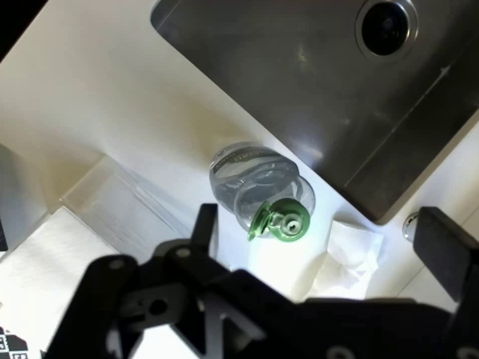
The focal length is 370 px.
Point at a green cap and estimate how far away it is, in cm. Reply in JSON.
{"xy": [281, 216], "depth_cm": 24.4}
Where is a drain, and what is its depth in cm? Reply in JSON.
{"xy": [386, 22], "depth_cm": 64.3}
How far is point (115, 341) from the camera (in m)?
0.082
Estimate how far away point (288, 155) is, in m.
0.475
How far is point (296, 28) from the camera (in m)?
0.608
